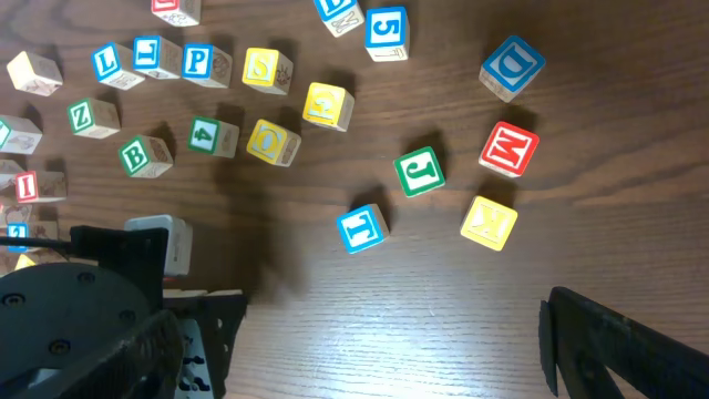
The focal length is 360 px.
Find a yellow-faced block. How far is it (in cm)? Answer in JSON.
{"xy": [489, 223], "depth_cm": 25.0}
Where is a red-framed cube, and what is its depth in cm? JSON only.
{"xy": [505, 156], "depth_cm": 24.7}
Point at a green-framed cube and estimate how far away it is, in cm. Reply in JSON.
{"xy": [419, 172], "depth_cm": 26.4}
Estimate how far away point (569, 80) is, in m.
0.262
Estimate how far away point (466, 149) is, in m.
0.282
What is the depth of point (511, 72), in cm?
24.4
